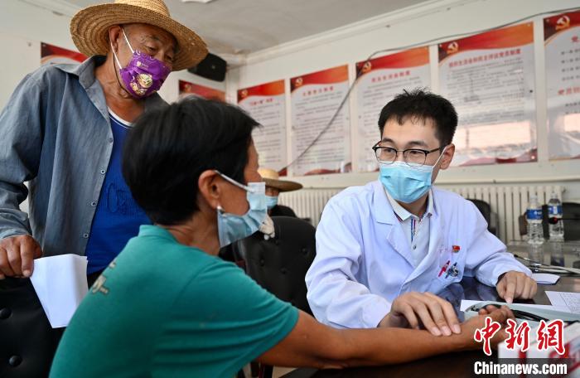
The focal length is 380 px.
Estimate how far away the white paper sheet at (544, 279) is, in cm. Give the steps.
Edge pixels: (532, 276), (560, 278)
Actual size ~ 9.1 cm
Size in the image = sqrt((560 - 532)**2 + (278 - 276)**2) = 28 px
Distance from the camera = focal length * actual size / size in the image = 380 * 9.1 / 28 = 123.5 cm
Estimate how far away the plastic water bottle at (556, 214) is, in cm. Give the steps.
Edge pixels: (554, 193), (557, 241)
Actual size ~ 32.5 cm
Size in the image = sqrt((557 - 554)**2 + (241 - 193)**2) = 48 px
Distance from the camera = focal length * actual size / size in the image = 380 * 32.5 / 48 = 257.3 cm
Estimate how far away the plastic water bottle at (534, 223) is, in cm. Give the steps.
Edge pixels: (532, 194), (536, 245)
Actual size ~ 33.2 cm
Size in the image = sqrt((536 - 532)**2 + (245 - 194)**2) = 51 px
Distance from the camera = focal length * actual size / size in the image = 380 * 33.2 / 51 = 247.4 cm
